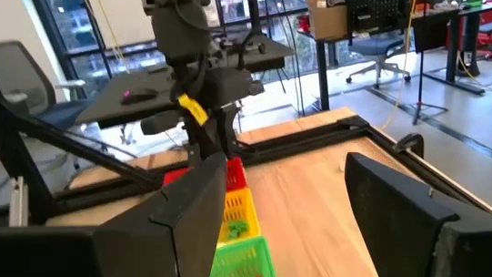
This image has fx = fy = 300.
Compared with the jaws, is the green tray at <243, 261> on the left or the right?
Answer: left
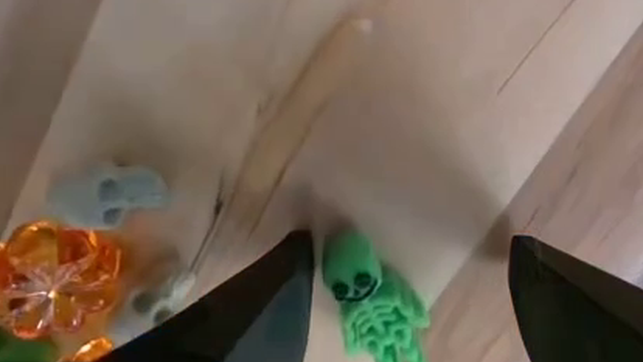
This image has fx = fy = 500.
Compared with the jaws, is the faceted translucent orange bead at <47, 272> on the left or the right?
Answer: left
